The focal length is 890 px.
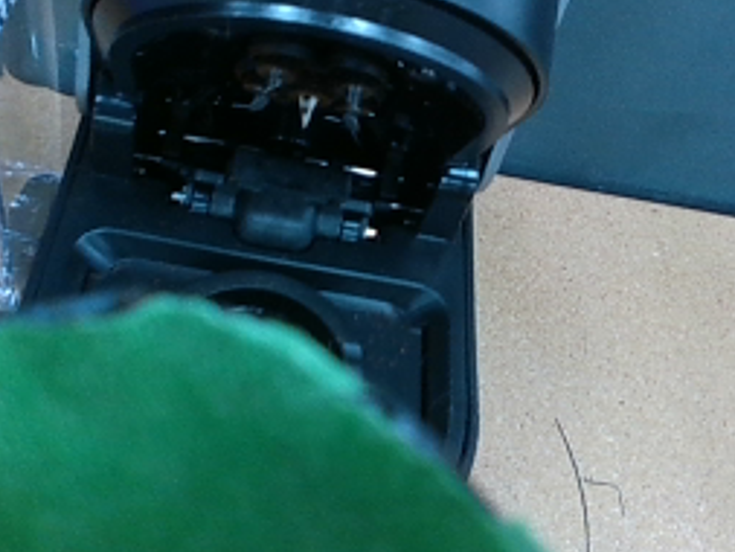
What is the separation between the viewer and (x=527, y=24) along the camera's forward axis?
0.177 metres

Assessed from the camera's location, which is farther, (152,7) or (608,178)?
(608,178)

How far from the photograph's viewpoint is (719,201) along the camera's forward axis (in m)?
0.709

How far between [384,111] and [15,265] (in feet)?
0.579

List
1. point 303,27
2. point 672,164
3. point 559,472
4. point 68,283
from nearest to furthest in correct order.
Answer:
point 303,27 < point 68,283 < point 559,472 < point 672,164

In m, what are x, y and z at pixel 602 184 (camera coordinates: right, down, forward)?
(0.182, -0.071, 0.693)

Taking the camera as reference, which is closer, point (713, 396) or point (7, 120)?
point (7, 120)

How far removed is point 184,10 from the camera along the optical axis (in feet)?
0.546

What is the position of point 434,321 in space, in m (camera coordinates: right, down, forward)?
(0.019, 0.013, 0.251)

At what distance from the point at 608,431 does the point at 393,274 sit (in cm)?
35.6

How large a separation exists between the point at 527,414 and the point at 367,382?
33.4 cm

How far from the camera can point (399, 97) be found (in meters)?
0.216

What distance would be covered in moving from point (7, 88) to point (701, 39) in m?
0.469

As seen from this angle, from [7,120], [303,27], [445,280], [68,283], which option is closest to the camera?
[303,27]

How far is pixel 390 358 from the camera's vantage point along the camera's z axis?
9.70 inches

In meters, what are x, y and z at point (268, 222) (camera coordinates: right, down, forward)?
(-0.027, -0.015, 0.243)

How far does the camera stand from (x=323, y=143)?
0.257 meters

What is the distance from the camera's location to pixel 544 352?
22.92 inches

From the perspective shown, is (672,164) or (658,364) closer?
(658,364)

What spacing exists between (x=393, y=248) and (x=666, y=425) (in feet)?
1.253

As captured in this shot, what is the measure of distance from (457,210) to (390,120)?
0.033 m

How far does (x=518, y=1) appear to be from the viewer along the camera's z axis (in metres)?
0.175

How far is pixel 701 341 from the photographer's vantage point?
619 mm
